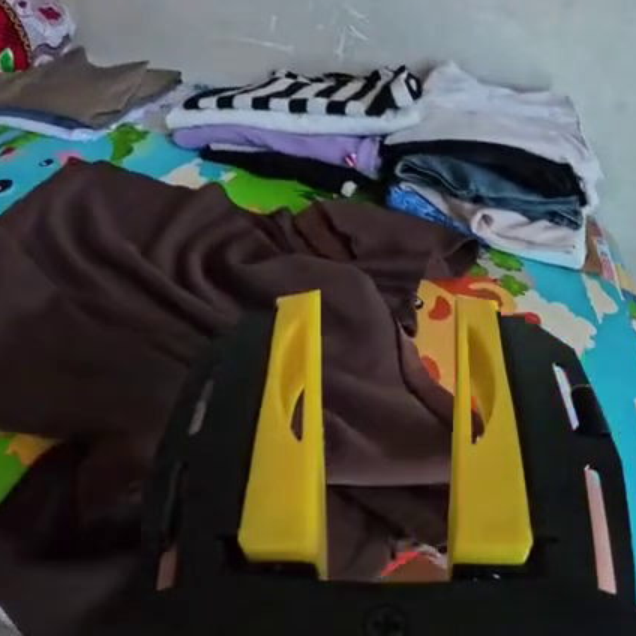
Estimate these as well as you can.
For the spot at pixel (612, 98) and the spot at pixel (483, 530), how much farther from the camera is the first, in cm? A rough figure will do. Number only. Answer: 57
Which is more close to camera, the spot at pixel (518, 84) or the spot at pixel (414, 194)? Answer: spot at pixel (414, 194)
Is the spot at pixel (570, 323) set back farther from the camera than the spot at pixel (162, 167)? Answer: No.
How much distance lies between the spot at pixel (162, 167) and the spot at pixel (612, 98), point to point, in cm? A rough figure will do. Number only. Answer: 86
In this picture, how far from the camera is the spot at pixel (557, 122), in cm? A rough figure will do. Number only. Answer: 60
